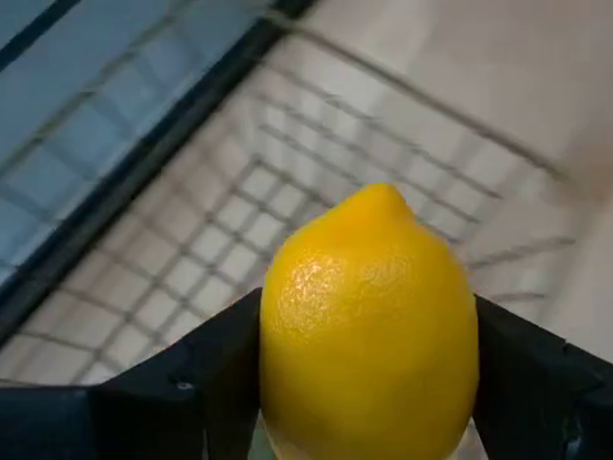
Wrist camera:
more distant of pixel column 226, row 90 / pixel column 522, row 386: pixel column 226, row 90
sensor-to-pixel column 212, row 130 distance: 0.32 m
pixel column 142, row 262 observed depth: 0.29 m
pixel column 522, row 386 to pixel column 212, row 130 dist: 0.29 m
